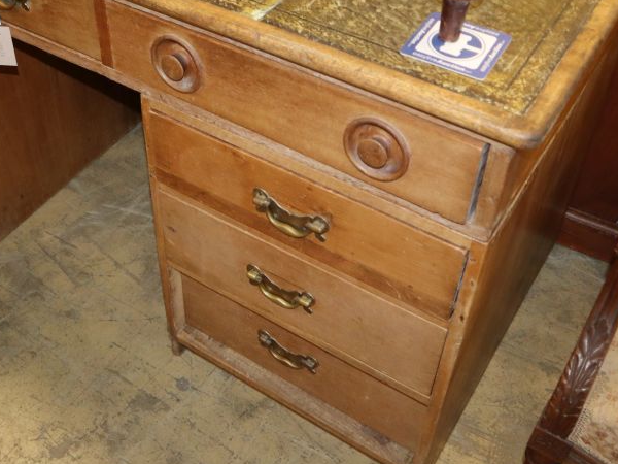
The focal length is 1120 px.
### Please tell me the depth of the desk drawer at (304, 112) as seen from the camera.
Looks like 127.5 cm.

